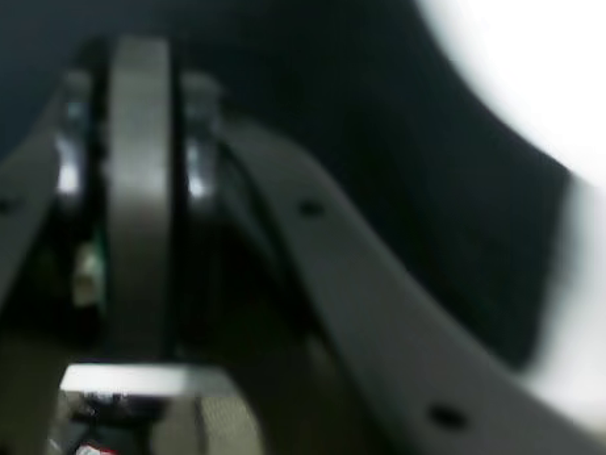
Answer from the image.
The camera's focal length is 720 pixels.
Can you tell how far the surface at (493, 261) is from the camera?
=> roughly 18.6 centimeters
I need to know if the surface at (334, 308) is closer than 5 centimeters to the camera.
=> no
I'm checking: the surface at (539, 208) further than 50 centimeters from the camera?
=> no
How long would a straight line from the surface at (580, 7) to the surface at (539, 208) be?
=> roughly 5.0 centimeters
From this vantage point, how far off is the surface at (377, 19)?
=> roughly 17.5 centimeters
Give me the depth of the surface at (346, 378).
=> roughly 6.6 centimeters
